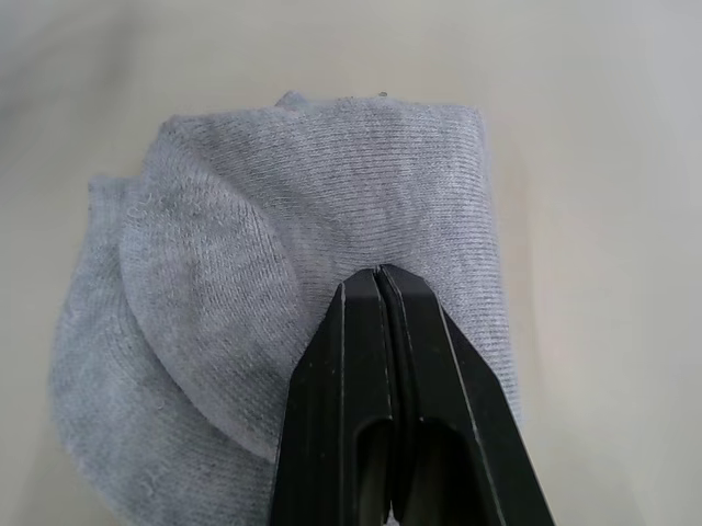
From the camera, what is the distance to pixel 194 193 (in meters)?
0.095

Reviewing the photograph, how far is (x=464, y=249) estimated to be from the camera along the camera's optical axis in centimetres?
10.2

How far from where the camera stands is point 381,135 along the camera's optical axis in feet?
0.336

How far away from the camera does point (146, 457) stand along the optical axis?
0.254 feet

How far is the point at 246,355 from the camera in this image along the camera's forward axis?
0.267 feet

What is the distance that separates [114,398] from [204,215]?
4.1 cm

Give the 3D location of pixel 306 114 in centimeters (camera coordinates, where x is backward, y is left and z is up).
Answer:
(-10.5, 1.1, 3.6)

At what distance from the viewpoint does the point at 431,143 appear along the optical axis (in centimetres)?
10.5

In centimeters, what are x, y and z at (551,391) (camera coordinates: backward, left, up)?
(-10.0, -4.7, -3.1)

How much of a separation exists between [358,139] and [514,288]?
2.11 inches

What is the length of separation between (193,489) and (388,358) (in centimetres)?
4.4

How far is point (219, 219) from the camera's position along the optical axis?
9.4 cm

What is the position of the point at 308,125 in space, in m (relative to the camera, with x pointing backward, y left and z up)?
(-0.103, 0.010, 0.032)

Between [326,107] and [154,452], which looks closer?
[154,452]

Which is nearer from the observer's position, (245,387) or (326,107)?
(245,387)

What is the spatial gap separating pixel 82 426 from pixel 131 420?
1.1 cm

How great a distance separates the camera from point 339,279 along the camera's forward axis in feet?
0.315

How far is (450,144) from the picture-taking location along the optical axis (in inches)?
4.18

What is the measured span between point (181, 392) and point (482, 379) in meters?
0.056

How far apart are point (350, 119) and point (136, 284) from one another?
0.199 ft
